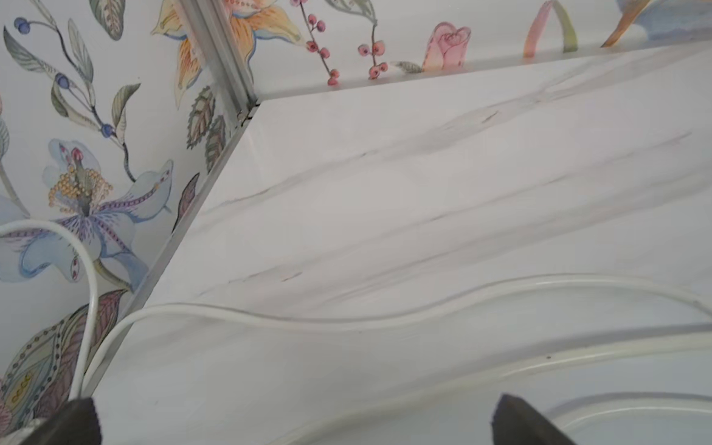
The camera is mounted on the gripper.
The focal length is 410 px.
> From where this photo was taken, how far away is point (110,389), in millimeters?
269 millimeters
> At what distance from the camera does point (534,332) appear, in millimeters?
247 millimeters
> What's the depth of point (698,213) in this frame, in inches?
11.0 inches
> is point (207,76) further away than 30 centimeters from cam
Yep
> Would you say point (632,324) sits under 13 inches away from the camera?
Yep
